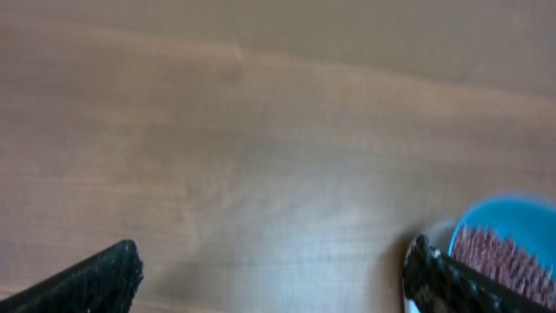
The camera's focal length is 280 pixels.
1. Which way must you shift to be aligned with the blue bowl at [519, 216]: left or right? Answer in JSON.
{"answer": "right"}
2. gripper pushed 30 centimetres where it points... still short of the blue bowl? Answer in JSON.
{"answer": false}
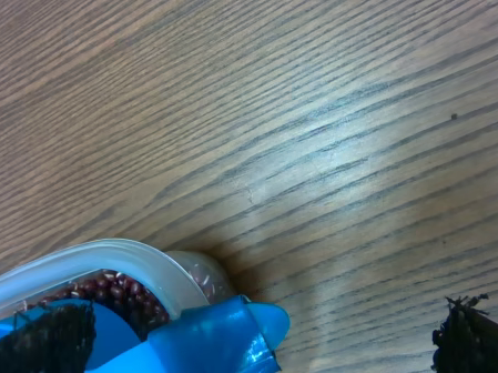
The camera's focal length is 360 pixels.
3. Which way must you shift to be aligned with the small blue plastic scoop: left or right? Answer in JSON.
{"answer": "left"}
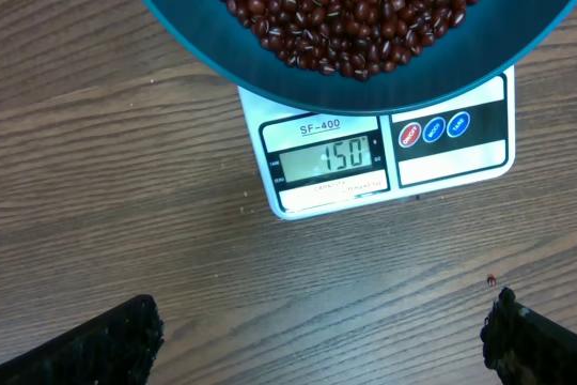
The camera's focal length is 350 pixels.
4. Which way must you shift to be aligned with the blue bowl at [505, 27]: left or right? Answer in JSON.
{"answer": "right"}
